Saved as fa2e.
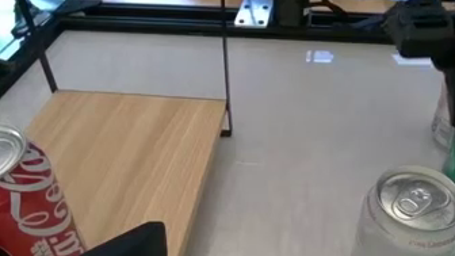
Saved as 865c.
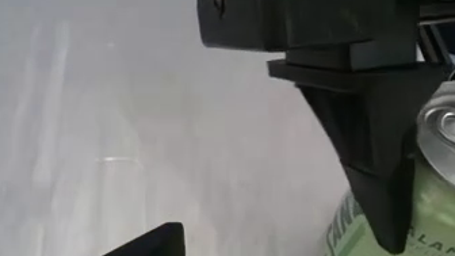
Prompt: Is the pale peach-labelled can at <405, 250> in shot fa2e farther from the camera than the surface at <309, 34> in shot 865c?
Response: Yes.

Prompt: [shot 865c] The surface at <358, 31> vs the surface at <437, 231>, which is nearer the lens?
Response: The surface at <358, 31>.

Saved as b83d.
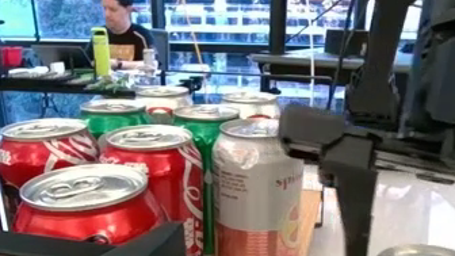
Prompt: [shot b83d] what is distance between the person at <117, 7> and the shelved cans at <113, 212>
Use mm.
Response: 2795 millimetres.

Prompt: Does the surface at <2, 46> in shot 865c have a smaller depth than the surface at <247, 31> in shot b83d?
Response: Yes.

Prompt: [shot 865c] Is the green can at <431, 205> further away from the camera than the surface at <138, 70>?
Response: No.

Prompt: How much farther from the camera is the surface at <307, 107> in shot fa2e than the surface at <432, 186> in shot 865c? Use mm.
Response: 414 millimetres.

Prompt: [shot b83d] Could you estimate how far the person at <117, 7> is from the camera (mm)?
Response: 2818 millimetres.

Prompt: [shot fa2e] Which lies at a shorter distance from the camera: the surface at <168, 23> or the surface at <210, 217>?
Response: The surface at <210, 217>.

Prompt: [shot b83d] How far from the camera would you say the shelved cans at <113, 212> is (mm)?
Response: 199 millimetres.

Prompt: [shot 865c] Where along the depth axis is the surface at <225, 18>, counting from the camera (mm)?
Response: 111 millimetres.

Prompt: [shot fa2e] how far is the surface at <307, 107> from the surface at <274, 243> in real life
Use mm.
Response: 216 millimetres.

